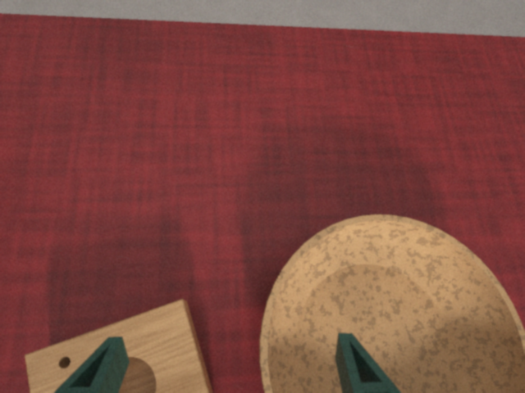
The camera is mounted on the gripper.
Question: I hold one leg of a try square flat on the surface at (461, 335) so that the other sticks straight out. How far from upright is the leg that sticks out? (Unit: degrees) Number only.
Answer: 31

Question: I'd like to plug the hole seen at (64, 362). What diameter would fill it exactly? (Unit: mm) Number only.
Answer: 5

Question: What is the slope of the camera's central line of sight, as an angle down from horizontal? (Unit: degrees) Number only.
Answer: 69

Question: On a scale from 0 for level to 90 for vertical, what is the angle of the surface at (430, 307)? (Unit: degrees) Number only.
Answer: 0

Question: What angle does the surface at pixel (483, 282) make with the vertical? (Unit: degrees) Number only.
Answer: 7

